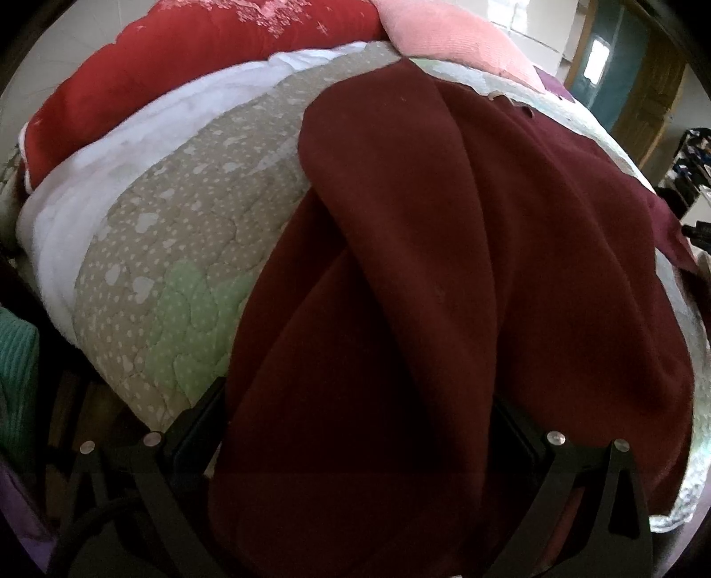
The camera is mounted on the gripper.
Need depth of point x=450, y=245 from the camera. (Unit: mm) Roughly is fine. 105
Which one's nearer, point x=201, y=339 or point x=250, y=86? point x=201, y=339
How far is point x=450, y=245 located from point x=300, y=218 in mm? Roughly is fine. 69
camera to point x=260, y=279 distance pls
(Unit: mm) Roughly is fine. 113
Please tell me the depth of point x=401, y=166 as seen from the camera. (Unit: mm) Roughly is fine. 129
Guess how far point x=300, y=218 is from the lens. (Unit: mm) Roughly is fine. 124
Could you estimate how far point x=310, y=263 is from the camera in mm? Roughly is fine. 116
